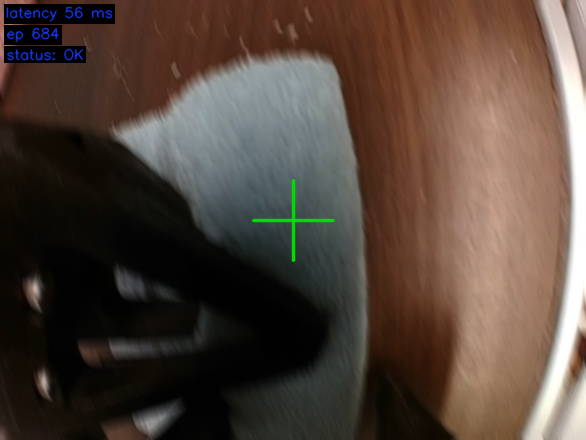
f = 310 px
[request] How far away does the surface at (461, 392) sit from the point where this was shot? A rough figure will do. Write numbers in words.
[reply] Nine centimetres
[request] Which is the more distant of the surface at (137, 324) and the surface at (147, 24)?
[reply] The surface at (147, 24)
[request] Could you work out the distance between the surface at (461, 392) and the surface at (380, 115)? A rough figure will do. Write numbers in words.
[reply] Ten centimetres
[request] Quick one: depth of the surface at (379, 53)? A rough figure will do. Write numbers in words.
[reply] Nine centimetres
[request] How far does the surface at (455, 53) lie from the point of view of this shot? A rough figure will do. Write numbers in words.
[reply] Nine centimetres
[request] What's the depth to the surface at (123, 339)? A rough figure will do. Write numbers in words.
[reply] Eight centimetres
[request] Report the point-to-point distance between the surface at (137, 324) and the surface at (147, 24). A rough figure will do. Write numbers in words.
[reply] Fifteen centimetres
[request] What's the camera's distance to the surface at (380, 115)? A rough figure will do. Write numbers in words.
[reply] Ten centimetres
